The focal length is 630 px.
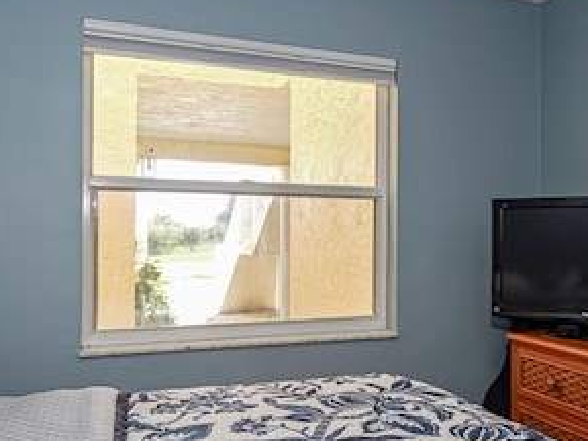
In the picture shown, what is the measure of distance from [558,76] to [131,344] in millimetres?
2522

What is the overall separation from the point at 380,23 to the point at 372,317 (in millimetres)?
1468

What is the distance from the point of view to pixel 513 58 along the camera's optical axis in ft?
11.0

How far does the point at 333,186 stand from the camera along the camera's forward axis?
3.12m

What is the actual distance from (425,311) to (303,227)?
2.50ft

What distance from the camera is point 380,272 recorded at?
3.15 metres

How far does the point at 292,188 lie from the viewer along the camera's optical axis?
3.06 m

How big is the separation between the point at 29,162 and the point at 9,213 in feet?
0.70

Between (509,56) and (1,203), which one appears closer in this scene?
(1,203)

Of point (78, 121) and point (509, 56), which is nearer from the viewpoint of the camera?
point (78, 121)

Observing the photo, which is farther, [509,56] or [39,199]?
[509,56]

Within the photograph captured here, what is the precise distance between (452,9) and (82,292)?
2.25 m

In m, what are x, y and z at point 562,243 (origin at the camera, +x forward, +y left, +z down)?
(2.68, -1.21, 0.11)

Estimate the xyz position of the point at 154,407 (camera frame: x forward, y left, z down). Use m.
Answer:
(1.87, 0.39, 0.54)

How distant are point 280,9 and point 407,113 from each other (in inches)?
30.7

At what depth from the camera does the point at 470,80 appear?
10.7 feet

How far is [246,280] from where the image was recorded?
10.0 ft

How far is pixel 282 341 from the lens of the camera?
2936 millimetres

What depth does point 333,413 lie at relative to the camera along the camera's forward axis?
173 centimetres

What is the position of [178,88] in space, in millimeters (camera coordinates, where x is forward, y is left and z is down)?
(3009, 504, -598)

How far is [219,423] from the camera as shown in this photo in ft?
5.48
